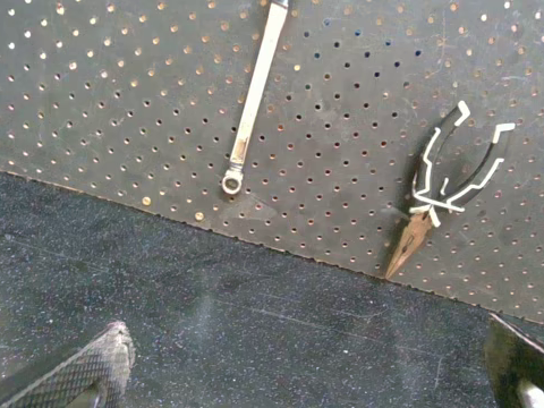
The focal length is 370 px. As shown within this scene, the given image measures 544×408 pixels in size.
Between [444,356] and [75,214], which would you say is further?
[75,214]

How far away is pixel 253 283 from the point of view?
32.4cm

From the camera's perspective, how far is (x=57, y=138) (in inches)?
13.94

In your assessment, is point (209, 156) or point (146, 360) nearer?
point (146, 360)

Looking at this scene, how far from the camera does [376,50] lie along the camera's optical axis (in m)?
0.29

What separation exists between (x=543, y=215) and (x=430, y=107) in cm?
15.9

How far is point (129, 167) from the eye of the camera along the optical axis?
35.6cm

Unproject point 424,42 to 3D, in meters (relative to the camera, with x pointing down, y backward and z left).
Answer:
(-0.130, -0.287, -0.123)

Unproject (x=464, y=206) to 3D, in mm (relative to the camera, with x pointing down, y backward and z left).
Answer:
(3, -333, -181)

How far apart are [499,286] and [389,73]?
252 millimetres

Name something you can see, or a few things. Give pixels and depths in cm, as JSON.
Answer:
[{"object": "pegboard", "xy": [79, 113], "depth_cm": 34.2}, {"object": "wrench", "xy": [251, 103], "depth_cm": 31.8}]

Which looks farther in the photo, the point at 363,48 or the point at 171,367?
the point at 363,48

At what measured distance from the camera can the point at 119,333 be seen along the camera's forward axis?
3.84 inches

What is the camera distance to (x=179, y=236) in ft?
1.16

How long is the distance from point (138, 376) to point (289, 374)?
99mm

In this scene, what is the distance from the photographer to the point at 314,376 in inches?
10.25

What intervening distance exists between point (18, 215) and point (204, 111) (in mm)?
180

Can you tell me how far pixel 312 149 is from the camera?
329mm
